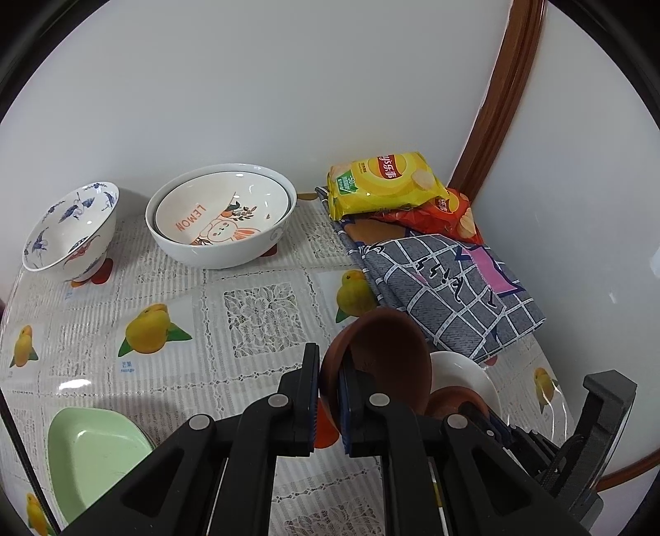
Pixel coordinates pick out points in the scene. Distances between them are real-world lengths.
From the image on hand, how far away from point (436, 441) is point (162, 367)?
0.246 meters

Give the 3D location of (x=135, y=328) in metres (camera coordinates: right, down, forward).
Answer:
(-0.205, 0.045, 0.215)

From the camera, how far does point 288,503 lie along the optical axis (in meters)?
0.156

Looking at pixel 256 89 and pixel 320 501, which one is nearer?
pixel 320 501

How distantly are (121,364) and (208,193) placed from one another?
269mm

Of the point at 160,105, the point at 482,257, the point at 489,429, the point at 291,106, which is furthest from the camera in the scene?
the point at 482,257

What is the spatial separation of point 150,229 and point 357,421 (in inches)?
10.86

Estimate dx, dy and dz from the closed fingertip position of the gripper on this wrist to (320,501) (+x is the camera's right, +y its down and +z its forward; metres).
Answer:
(-0.004, 0.151, 0.031)

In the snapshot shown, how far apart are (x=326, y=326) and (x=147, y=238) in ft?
0.962

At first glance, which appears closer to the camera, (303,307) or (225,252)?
(225,252)

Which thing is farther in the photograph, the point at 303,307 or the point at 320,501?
the point at 303,307

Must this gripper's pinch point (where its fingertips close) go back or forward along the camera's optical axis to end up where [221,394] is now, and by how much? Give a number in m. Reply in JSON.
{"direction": "forward", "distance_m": 0.076}

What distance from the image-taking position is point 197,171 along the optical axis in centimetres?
32.0

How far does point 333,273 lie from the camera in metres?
0.318

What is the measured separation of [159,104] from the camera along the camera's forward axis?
227mm

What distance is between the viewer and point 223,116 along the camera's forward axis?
11.30 inches

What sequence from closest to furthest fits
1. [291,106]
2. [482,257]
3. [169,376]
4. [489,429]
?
[489,429] < [169,376] < [291,106] < [482,257]

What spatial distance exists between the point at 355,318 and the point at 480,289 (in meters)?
0.195

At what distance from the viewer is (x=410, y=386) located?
5.06 inches

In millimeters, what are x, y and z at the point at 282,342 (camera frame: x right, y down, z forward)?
(-45, 56, 254)

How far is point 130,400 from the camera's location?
0.175 metres

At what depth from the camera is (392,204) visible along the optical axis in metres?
0.356

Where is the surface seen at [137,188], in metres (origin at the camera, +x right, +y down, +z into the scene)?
(-0.305, -0.159, 0.303)

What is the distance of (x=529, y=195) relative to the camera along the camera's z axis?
38.7cm

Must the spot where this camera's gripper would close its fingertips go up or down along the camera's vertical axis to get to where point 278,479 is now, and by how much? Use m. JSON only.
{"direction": "down", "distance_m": 0.130}

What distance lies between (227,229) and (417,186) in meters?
0.282

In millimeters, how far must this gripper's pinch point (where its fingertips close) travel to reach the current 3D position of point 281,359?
126
